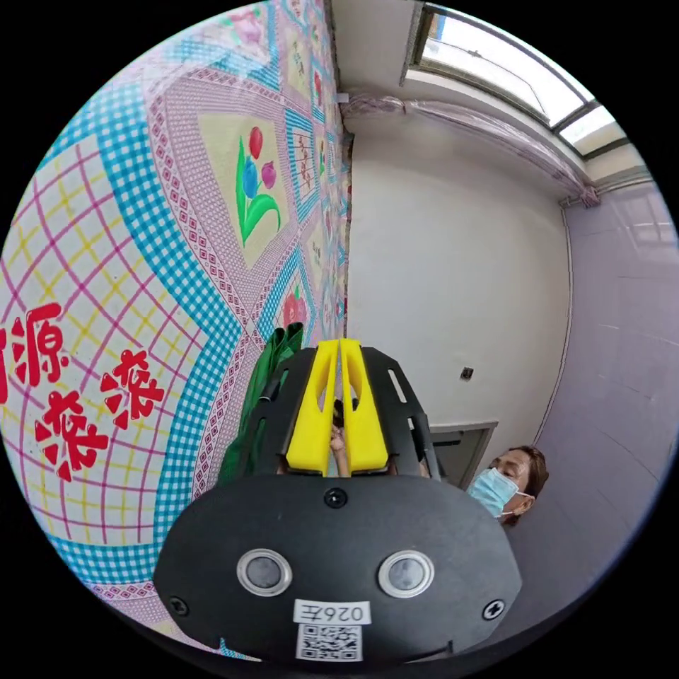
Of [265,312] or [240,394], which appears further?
[265,312]

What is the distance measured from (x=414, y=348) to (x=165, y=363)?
1517 mm

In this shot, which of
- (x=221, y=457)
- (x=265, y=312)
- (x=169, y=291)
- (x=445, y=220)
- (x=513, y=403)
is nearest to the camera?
(x=169, y=291)

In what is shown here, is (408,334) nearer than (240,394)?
No

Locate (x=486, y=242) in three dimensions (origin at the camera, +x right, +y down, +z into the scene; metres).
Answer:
(1.141, -0.811, 1.196)

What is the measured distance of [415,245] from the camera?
4.175 ft

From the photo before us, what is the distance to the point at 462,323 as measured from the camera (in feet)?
4.534

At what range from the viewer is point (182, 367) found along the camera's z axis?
0.125 meters

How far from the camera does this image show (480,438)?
1.747 metres

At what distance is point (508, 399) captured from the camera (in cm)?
151.1

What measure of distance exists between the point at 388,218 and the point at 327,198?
2.436 ft

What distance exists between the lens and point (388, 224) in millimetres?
1257

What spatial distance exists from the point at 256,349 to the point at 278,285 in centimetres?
12.7

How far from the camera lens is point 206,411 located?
0.485 ft

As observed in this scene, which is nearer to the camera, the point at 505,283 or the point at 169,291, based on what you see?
the point at 169,291

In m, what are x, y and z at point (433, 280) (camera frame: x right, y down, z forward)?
(0.673, -0.481, 1.323)

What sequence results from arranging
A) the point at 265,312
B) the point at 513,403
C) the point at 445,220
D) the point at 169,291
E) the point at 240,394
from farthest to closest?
the point at 513,403
the point at 445,220
the point at 265,312
the point at 240,394
the point at 169,291

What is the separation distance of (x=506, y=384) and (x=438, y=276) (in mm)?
1216

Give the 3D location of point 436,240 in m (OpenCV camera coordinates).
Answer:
(0.688, -0.773, 1.243)

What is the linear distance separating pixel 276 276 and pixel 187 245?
0.194 metres

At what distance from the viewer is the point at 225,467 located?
15.5 cm

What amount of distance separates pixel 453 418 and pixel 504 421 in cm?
68.2

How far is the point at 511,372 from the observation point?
1.444 meters
